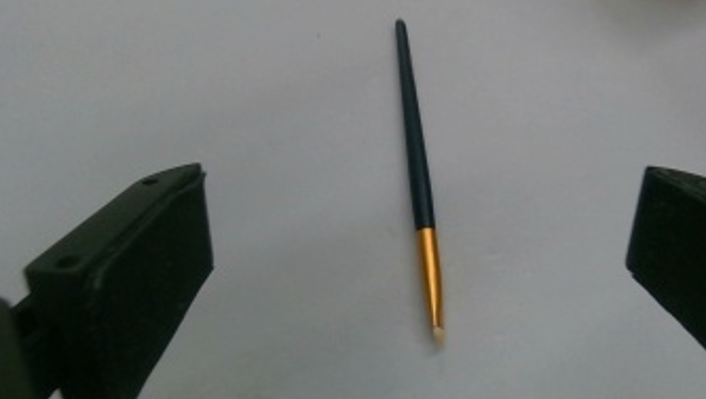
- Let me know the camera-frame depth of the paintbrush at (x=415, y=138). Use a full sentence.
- In camera coordinates, the paintbrush at (x=415, y=138) has a depth of 19.3 cm.
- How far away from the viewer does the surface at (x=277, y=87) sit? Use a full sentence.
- In this image, the depth of the surface at (x=277, y=87) is roughly 20.5 cm.
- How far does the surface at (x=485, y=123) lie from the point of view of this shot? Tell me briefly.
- The surface at (x=485, y=123) sits 20.2 cm from the camera.
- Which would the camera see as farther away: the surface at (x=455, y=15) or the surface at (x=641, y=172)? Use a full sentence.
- Measured from the camera, the farther of the surface at (x=455, y=15) and the surface at (x=641, y=172) is the surface at (x=455, y=15).
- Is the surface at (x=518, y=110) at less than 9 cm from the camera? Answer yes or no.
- no
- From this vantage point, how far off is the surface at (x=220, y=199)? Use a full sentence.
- The surface at (x=220, y=199) has a depth from the camera of 18.0 cm.
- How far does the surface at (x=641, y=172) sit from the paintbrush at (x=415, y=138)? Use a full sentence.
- The distance from the paintbrush at (x=415, y=138) to the surface at (x=641, y=172) is 10.1 cm.
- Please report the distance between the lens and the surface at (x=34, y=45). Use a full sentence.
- From where the picture was taken, the surface at (x=34, y=45) is about 20.8 cm away.
